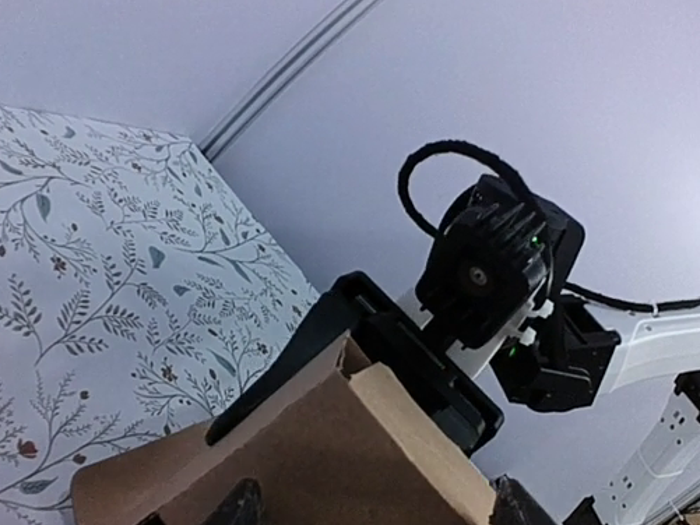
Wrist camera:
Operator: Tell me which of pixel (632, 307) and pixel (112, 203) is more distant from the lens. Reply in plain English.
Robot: Pixel (112, 203), I'd say.
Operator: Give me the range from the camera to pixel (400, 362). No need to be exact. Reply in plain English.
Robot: I'd say 19cm.
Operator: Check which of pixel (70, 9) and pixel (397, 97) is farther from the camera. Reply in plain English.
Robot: That would be pixel (397, 97).
